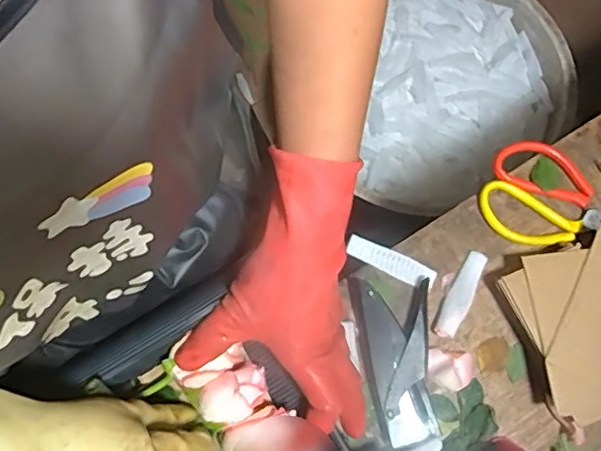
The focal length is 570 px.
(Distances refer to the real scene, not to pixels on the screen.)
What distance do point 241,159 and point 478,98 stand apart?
794mm

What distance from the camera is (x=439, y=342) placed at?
552 mm

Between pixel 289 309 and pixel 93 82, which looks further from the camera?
pixel 289 309

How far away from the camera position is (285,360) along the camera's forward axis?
1.266 ft

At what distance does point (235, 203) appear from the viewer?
437 mm

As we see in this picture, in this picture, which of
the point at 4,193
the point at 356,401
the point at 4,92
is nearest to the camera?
the point at 4,92

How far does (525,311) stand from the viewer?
522mm

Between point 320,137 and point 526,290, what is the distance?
28.4 centimetres

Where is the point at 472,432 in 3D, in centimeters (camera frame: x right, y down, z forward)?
(15.9, 19.0, 53.6)

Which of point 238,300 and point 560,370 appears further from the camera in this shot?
point 560,370

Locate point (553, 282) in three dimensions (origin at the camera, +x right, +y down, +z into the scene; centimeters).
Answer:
(23.0, 5.1, 52.4)

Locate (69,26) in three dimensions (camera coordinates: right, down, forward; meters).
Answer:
(-0.073, -0.063, 0.178)

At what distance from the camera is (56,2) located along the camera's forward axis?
0.559 ft

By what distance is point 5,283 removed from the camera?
0.753ft

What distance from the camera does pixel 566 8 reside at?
1591 mm

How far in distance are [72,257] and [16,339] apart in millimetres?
48

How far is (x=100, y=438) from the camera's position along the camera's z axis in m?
0.322

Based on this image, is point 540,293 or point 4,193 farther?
point 540,293

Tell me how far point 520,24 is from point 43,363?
1099 mm

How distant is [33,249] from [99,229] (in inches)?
1.21

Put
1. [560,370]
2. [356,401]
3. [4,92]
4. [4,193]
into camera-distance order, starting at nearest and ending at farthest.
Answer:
1. [4,92]
2. [4,193]
3. [356,401]
4. [560,370]

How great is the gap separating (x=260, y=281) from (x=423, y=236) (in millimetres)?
266

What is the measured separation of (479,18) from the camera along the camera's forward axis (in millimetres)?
1147
